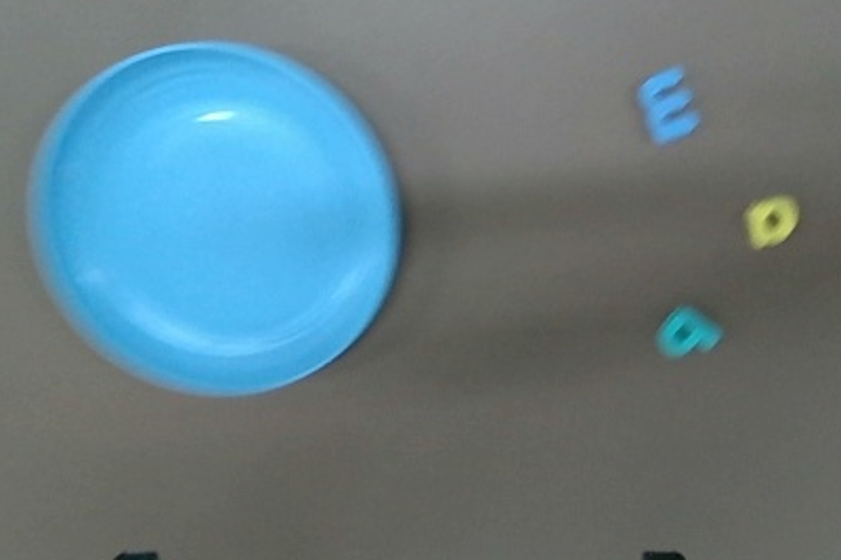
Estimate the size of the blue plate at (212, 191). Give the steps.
Physical span ≈ 20.2 cm
Opposite edges: (30, 218), (399, 218)
Span in the image = 399 - 30 = 369 px
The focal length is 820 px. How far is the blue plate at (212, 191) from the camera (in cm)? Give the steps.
Distance from the camera = focal length × physical span / span in the image = 820 × 20.2 / 369 = 44.9 cm
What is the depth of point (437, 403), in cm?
50.4
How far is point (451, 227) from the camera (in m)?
0.475
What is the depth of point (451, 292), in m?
0.486
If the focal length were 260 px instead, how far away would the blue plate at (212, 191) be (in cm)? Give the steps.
Distance from the camera = focal length × physical span / span in the image = 260 × 20.2 / 369 = 14.2 cm
